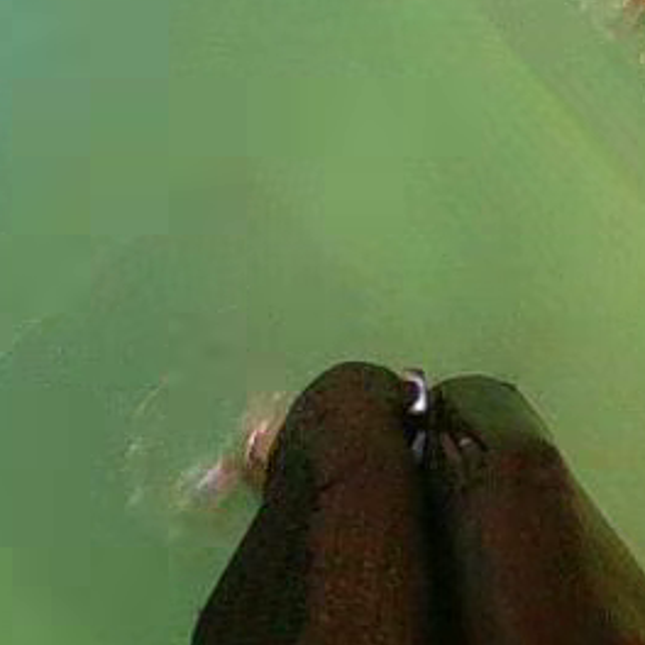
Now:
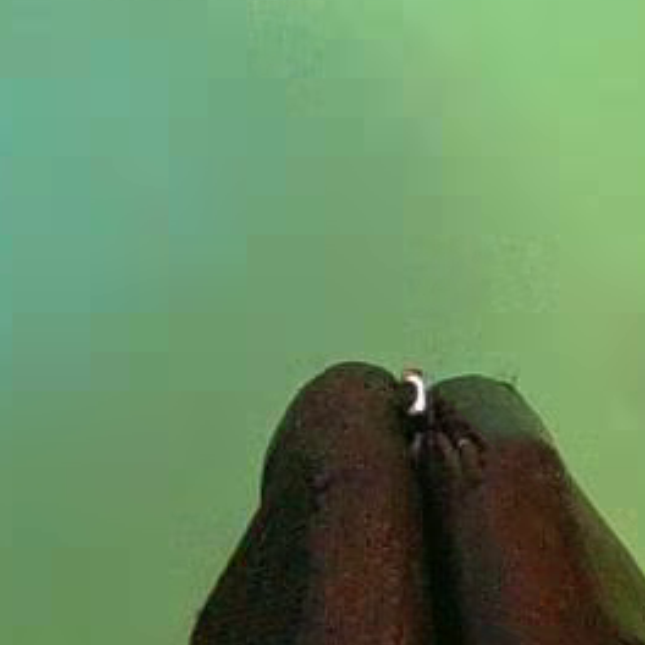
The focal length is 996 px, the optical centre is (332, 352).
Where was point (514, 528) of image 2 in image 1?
on the gripper
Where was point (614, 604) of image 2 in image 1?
on the gripper
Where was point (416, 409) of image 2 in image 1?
on the gripper
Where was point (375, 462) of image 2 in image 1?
on the gripper
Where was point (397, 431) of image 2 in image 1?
on the gripper
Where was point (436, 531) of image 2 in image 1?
on the gripper
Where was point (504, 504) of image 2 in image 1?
on the gripper
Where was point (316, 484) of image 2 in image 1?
on the gripper
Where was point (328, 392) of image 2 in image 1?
on the gripper
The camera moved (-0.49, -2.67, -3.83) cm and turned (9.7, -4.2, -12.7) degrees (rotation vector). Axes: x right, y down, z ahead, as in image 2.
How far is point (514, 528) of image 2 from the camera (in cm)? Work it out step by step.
In image 1: it moves with the camera, so can't triangulate
Estimated depth ≈ 6.8 cm
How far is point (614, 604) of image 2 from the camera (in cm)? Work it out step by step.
In image 1: it moves with the camera, so can't triangulate
Estimated depth ≈ 6.5 cm
